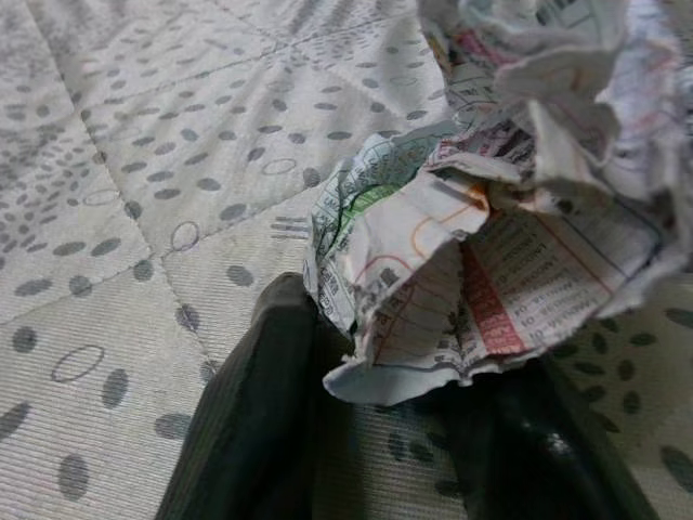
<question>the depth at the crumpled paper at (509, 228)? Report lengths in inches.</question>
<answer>about 2.7 in</answer>
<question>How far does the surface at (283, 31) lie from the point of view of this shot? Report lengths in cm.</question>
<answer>about 22.5 cm</answer>
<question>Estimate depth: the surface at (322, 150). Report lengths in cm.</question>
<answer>about 15.1 cm</answer>
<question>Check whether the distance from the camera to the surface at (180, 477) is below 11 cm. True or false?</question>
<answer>true</answer>
